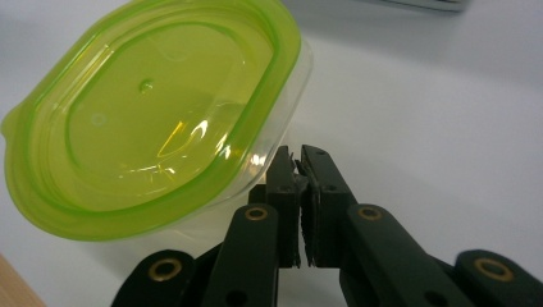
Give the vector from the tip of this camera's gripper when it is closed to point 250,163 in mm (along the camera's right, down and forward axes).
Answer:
(-19, -2, 24)

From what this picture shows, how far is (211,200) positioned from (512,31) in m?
0.18

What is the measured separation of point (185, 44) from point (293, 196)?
15.5 cm

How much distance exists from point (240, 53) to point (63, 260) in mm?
152

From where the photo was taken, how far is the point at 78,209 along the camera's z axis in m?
0.14

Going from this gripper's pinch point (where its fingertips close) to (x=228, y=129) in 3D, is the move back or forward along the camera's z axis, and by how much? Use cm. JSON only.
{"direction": "forward", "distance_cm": 4.3}

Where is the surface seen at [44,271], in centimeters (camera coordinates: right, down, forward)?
(-11.8, 6.2, 14.3)

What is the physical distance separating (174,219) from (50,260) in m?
0.08

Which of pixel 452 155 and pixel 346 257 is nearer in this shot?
pixel 346 257

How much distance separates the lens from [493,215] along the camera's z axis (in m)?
0.11

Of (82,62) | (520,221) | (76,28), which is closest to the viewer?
(520,221)

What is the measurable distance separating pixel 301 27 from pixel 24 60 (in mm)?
226

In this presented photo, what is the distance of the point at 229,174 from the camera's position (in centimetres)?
13.4

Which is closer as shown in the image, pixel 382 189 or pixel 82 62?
pixel 382 189

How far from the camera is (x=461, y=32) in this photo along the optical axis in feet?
0.51

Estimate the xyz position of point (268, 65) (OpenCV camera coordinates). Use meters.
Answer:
(-0.002, -0.052, 0.166)

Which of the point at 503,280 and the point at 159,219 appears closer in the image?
the point at 503,280

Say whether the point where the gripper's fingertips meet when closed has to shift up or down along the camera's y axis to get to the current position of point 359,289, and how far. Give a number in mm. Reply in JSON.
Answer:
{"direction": "down", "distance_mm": 25}

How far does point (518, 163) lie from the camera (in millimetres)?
121

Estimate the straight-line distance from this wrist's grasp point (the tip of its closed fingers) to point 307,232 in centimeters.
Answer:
3.3

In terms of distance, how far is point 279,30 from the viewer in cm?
17.4

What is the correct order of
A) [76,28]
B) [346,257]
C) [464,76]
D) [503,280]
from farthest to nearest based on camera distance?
[76,28] → [464,76] → [346,257] → [503,280]

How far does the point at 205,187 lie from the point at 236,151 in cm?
2.3

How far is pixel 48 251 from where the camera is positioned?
0.485ft

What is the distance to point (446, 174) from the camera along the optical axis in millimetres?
125

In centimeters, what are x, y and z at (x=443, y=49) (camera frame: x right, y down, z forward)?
(9.6, -5.8, 15.3)

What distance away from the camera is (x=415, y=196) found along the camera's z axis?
0.12 metres
